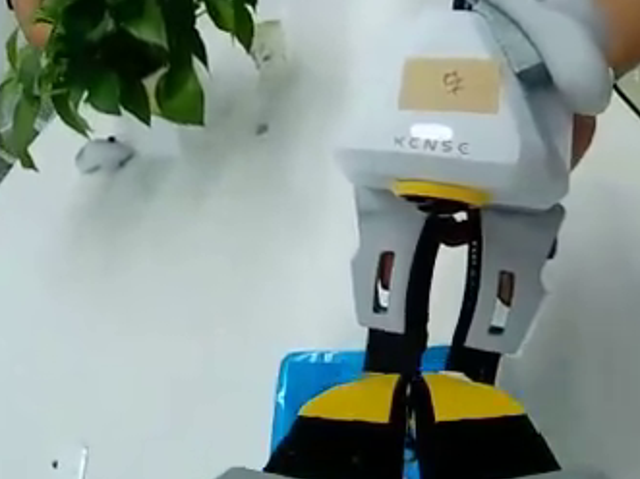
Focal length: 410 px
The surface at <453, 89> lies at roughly 4 inches from the camera.
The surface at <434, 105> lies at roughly 4 inches from the camera.
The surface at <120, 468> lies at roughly 11 inches from the camera.
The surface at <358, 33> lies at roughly 27 inches from the camera.
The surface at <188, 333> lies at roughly 13 inches from the camera.
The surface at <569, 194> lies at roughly 13 inches from the camera.
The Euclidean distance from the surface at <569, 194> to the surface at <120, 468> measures 18 inches.
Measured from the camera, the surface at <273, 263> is 15 inches away.
